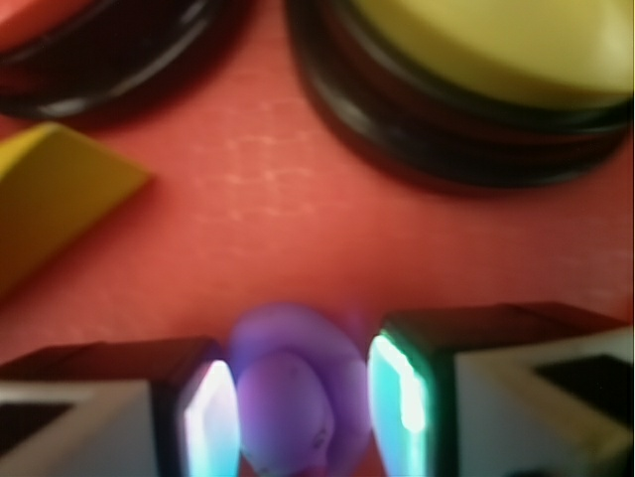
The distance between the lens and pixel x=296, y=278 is 7.3 cm.
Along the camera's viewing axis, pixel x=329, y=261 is 7.3 cm out.
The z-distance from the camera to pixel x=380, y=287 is 7.2 cm.
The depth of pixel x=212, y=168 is 7.6 cm.
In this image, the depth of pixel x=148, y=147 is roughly 7.7 cm.
